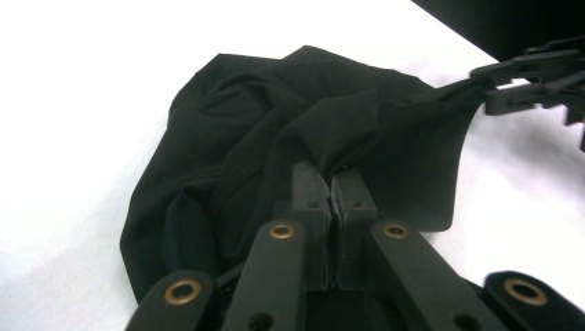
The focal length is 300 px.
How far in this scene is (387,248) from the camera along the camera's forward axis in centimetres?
6.5

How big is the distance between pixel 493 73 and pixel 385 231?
0.297 metres

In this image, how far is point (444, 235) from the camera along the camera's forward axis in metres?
0.217

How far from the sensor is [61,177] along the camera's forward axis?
15.9cm

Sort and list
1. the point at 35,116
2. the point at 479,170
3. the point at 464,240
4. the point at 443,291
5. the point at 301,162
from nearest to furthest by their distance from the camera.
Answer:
1. the point at 443,291
2. the point at 301,162
3. the point at 35,116
4. the point at 464,240
5. the point at 479,170

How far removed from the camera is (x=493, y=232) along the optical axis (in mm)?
235

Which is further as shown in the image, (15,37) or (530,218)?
(530,218)

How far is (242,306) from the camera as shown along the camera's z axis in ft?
0.166

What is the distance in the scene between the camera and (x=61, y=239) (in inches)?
5.59

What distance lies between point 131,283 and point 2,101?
142mm

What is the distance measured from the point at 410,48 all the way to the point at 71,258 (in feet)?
1.346

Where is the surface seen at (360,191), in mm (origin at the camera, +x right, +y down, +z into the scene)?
(20, 7, 89)

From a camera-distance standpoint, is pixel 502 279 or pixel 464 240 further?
pixel 464 240

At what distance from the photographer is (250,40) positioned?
0.956ft

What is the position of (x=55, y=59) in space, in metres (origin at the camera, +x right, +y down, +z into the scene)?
(-0.164, -0.073, 0.205)

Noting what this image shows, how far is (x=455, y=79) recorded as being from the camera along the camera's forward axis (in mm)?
377

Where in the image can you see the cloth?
[276, 138]

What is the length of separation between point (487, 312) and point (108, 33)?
29.1 centimetres
